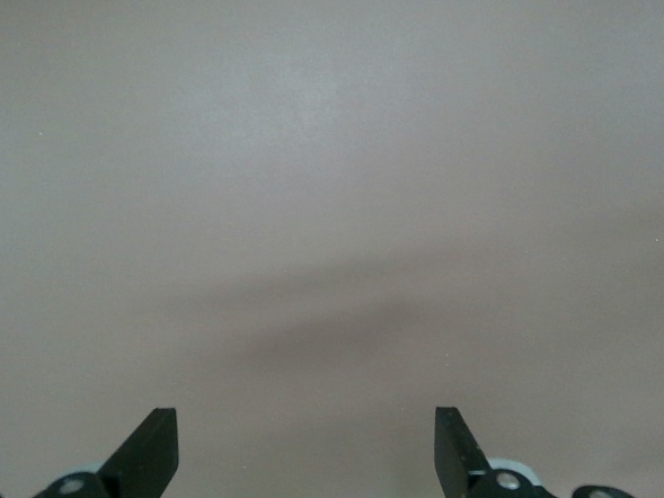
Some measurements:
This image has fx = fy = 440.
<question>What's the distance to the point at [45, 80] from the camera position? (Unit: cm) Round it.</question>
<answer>54</answer>
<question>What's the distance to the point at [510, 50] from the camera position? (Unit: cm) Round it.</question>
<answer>56</answer>
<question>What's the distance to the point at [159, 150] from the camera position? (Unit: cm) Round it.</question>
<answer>56</answer>
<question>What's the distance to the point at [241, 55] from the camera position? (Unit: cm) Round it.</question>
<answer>54</answer>
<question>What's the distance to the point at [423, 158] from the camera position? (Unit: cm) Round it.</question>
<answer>58</answer>
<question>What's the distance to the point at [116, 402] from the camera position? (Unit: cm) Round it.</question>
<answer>62</answer>
